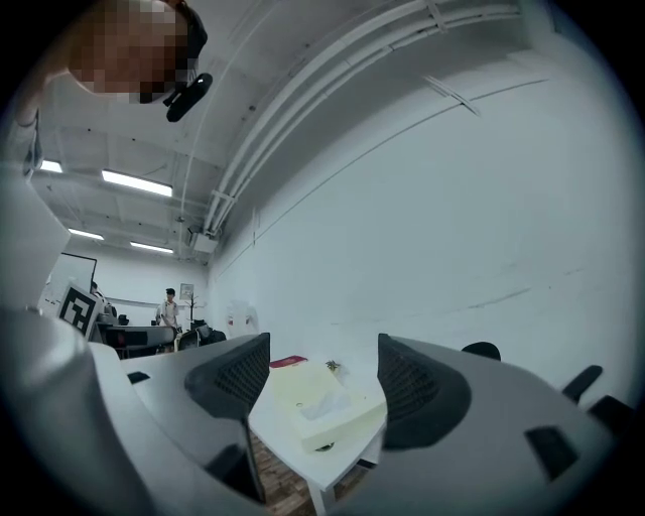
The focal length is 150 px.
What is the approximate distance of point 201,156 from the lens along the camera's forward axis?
1.79 m

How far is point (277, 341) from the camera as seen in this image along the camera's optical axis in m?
1.25

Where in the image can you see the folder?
(320, 403)

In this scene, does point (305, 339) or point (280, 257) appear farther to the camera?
point (280, 257)

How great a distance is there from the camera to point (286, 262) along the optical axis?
135.8 centimetres

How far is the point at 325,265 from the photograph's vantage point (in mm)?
1046

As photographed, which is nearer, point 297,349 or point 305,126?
point 297,349

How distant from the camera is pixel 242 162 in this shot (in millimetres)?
1530

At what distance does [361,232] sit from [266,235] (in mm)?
1237

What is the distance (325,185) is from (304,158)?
25.29 inches

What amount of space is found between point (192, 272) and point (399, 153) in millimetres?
5811

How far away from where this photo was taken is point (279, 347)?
1217 millimetres

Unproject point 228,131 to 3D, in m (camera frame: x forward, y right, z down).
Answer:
(1.620, -1.372, -1.838)

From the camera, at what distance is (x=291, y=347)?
1115mm

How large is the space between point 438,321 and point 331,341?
625 mm

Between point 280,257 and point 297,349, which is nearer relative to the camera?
point 297,349

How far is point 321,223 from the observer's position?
114.9 cm

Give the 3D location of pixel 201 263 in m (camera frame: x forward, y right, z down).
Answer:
(4.314, -4.076, 0.193)
